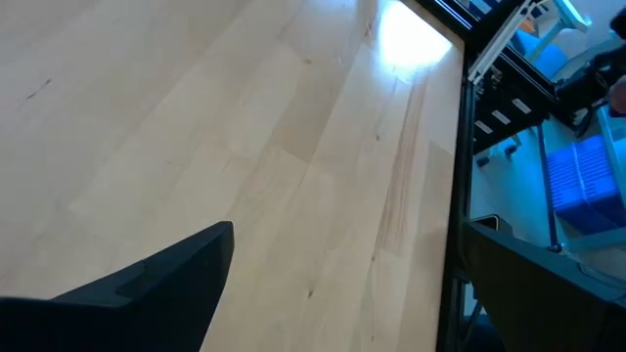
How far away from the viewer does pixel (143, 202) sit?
0.232 m
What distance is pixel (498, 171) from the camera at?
2.126 m
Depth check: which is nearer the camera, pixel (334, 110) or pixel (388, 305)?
pixel (388, 305)
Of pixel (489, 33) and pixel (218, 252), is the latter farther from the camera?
no
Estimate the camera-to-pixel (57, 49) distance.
0.243 m
